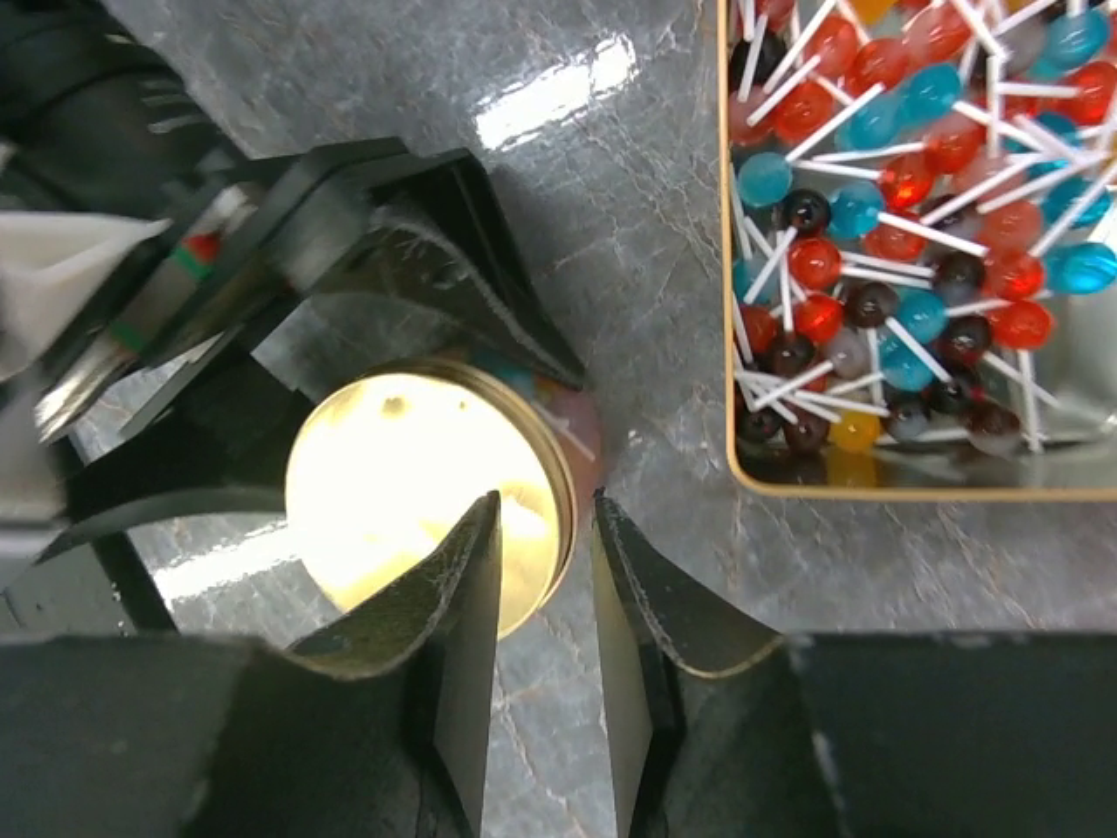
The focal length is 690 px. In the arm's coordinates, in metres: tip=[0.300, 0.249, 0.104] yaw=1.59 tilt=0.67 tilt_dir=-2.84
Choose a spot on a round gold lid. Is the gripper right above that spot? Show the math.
Round gold lid: at (402, 449)
Where the gripper would land: (577, 467)
Gap right in the image ≈ -0.045 m
Gap up in the image ≈ 0.006 m
Image right, in the arm's axes = (cos(yaw), sin(yaw)) = (cos(1.59), sin(1.59)) = (-0.019, 1.000)
Image up, in the arm's axes = (-sin(yaw), cos(yaw)) = (-1.000, -0.019)
Move = gap right · image right + gap up · image up = -0.045 · (-0.019, 1.000) + 0.006 · (-1.000, -0.019) = (-0.005, -0.045) m
Goal = tip + move = (0.300, 0.249) + (-0.005, -0.045) = (0.295, 0.204) m
Distance to move = √((-0.005)² + (-0.045)²) = 0.045 m
Lined up (within 0.02 m)? 0.045 ≥ 0.02, so no
